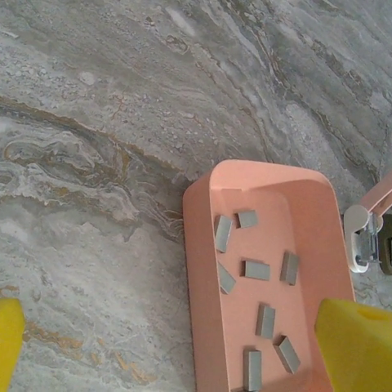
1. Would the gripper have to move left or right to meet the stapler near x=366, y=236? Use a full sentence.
Horizontally, the stapler near x=366, y=236 is offset from the gripper to the right.
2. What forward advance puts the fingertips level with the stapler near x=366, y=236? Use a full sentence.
In the pointing direction, the distance still to close between the jaws and the stapler near x=366, y=236 is 20.2 centimetres.
